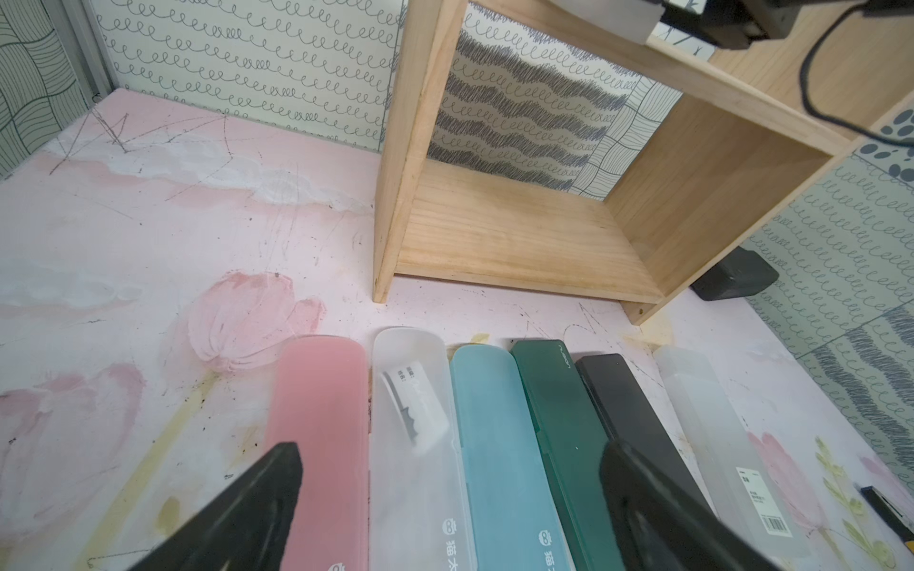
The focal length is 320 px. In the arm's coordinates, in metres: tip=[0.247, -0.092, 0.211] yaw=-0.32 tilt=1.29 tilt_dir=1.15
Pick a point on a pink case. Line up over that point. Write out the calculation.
Pink case: at (321, 404)
Spot straight below the gripper: (371, 555)
Offset right in the picture ≈ -0.056 m
Offset up in the picture ≈ 0.088 m
Picture right, in the arm's axes = (cos(yaw), sin(yaw)) = (cos(-0.32), sin(-0.32)) = (0.949, -0.315)
Picture up, in the arm's axes = (-sin(yaw), cos(yaw)) = (0.315, 0.949)
Move = offset right · picture right + offset up · picture up = -0.056 · (0.949, -0.315) + 0.088 · (0.315, 0.949) = (-0.025, 0.101) m
Target = tip + move = (0.247, -0.092) + (-0.025, 0.101) = (0.222, 0.009) m
Length of the move = √((-0.025)² + 0.101²) = 0.104 m
Lined up before moving (within 0.02 m)? 0.104 ≥ 0.02, so no
